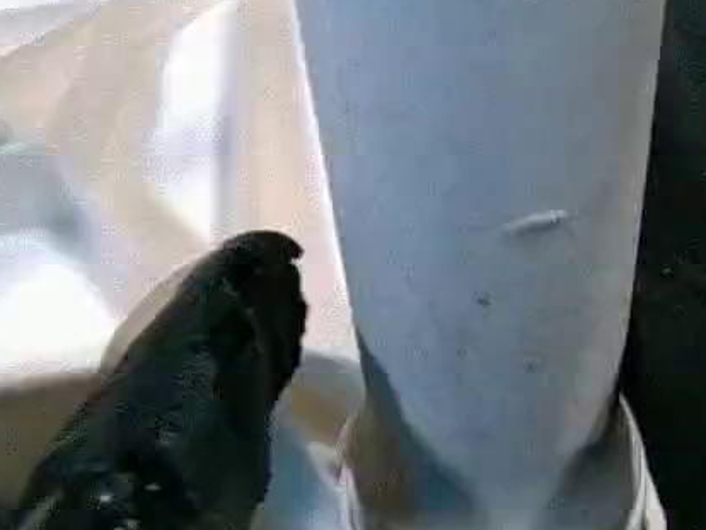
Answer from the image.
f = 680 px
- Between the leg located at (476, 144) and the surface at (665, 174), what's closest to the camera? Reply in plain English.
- It looks like the leg located at (476, 144) is nearer.
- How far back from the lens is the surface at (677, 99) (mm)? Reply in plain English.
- I'd estimate 339 mm.
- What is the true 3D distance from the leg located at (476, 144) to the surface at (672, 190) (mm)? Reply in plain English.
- I'd say 264 mm.
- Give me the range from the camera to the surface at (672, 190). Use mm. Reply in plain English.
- It's roughly 284 mm from the lens.
